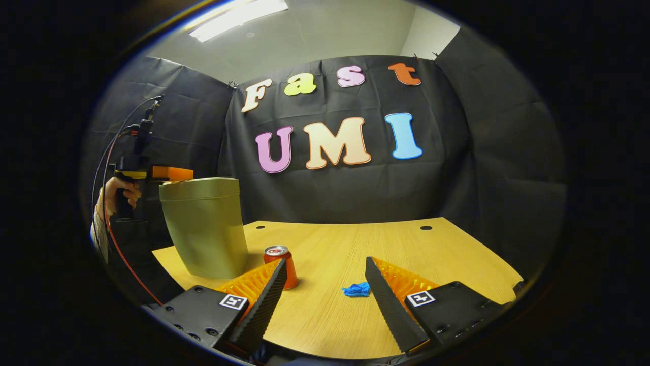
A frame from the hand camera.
[request] How far apart, point to point, are the pop can at (291, 272) and the surface at (348, 220)? (Unit: cm)
[reply] about 59.7 cm
[request] Length of the straight line joining the crumpled paper at (356, 290) and the garbage bin at (205, 229)? (Unit: cm)
[reply] about 35.4 cm
[request] What is the depth separation between the garbage bin at (205, 229) and the surface at (249, 148), the farther of the two? (Unit: cm)
[reply] about 69.6 cm
[request] Give the depth of the crumpled paper at (356, 290) relative to the camera. (Unit: cm)
[reply] about 28.8 cm
[request] What is the direct line distance between the surface at (385, 178) and the surface at (198, 203)? (Unit: cm)
[reply] about 76.5 cm
